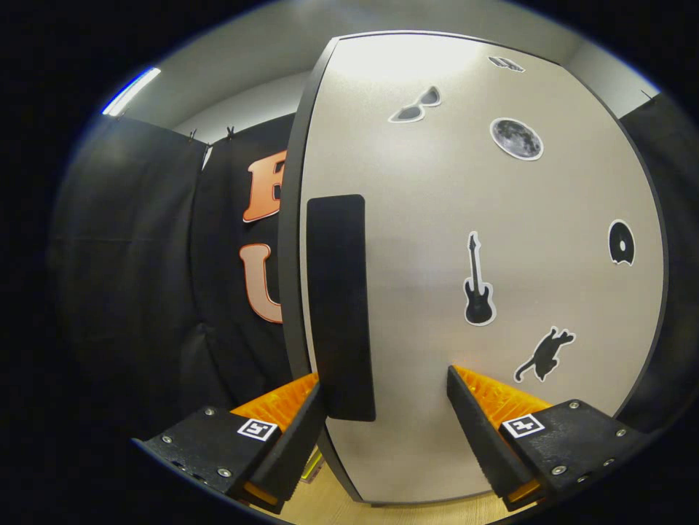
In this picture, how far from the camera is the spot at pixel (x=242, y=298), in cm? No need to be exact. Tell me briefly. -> Close to 91 centimetres.
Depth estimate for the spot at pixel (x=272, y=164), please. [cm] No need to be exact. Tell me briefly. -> Depth: 95 centimetres.
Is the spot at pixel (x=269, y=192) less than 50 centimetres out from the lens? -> no
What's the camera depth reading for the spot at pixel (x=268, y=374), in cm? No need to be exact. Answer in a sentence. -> I'd estimate 84 centimetres.
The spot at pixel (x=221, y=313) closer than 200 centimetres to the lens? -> yes
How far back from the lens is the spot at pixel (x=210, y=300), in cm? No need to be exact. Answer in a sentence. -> I'd estimate 88 centimetres.
